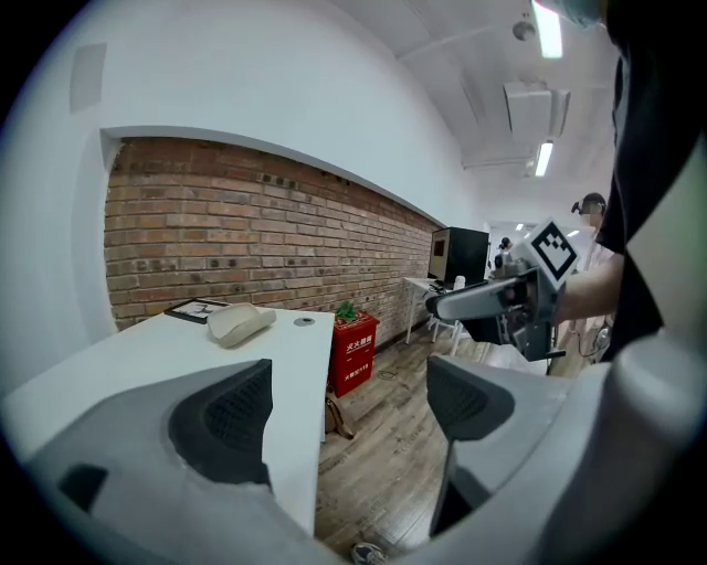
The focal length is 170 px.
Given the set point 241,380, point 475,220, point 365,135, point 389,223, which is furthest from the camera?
point 475,220

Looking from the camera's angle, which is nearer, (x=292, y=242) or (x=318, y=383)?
(x=318, y=383)

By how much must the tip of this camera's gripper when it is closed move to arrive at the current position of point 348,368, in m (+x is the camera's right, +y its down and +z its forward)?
(-0.043, 0.515, 0.915)

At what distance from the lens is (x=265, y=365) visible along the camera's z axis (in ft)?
0.252

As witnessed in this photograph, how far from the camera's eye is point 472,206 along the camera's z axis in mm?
3153

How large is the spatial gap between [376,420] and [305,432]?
0.982 m

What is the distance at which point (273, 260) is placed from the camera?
787 mm

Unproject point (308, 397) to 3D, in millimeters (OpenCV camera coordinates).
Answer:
(-72, 186, 231)

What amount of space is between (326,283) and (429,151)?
1.809 m

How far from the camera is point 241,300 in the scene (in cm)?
70.4

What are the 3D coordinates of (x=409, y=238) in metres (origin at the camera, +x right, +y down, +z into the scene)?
(0.573, -0.445, 1.651)

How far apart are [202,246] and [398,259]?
4.825 feet

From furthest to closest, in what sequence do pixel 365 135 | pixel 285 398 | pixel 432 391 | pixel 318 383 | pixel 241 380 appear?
pixel 365 135 → pixel 318 383 → pixel 285 398 → pixel 432 391 → pixel 241 380

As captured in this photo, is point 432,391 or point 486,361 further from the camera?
point 486,361

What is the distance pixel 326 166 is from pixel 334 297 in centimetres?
78.8

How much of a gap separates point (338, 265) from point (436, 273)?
868mm

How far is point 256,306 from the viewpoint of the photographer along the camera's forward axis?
29.93 inches

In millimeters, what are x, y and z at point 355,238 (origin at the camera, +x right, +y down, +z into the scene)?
(9, -299, 1141)

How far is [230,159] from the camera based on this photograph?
1.782 feet

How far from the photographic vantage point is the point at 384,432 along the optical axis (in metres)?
0.779

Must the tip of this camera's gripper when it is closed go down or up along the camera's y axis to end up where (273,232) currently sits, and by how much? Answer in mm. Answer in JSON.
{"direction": "up", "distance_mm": 299}

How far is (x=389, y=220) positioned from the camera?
1375mm

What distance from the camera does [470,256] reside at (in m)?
1.120

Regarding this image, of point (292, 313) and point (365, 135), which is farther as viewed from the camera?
point (365, 135)

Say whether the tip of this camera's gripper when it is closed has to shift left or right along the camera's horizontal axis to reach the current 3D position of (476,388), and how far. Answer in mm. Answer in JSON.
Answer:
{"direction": "right", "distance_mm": 40}

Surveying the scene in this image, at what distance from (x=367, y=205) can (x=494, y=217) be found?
3853 millimetres

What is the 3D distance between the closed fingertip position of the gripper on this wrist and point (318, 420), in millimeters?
172
